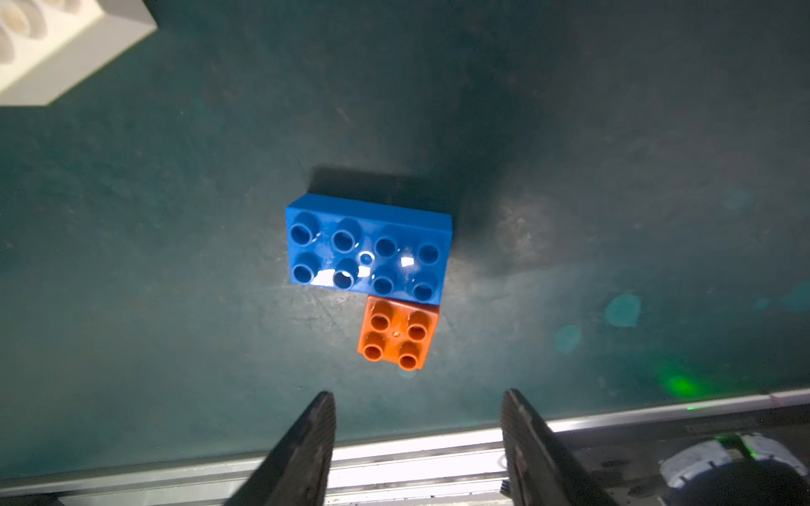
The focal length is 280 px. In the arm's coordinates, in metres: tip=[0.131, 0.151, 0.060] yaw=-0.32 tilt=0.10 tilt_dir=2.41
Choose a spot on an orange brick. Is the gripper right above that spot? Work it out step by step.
Orange brick: pixel (398, 333)
Where the gripper would land: (417, 338)
Offset right in the picture ≈ -0.009 m
Offset up in the picture ≈ 0.000 m
Picture right, in the arm's axes = (cos(yaw), sin(yaw)) = (cos(-0.32), sin(-0.32)) = (0.949, -0.315)
Picture up, in the arm's axes = (-sin(yaw), cos(yaw)) = (0.315, 0.949)
Move = offset right * picture right + offset up * picture up = -0.009 * (0.949, -0.315) + 0.000 * (0.315, 0.949) = (-0.009, 0.003) m
Goal = tip + move = (0.131, 0.151) + (-0.009, 0.003) = (0.122, 0.154) m
Distance to move = sqrt((-0.009)^2 + 0.003^2) = 0.009 m
Lined up (within 0.02 m)? 0.009 < 0.02, so yes
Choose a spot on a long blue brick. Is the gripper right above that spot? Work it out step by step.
Long blue brick: pixel (368, 250)
Where the gripper would land: (417, 338)
Offset right in the picture ≈ -0.020 m
Offset up in the picture ≈ 0.040 m
Picture right, in the arm's axes = (cos(yaw), sin(yaw)) = (cos(-0.32), sin(-0.32)) = (0.949, -0.315)
Picture up, in the arm's axes = (-sin(yaw), cos(yaw)) = (0.315, 0.949)
Move = offset right * picture right + offset up * picture up = -0.020 * (0.949, -0.315) + 0.040 * (0.315, 0.949) = (-0.006, 0.044) m
Goal = tip + move = (0.131, 0.151) + (-0.006, 0.044) = (0.125, 0.195) m
Distance to move = sqrt((-0.006)^2 + 0.044^2) = 0.044 m
Lined up (within 0.02 m)? 0.044 >= 0.02, so no
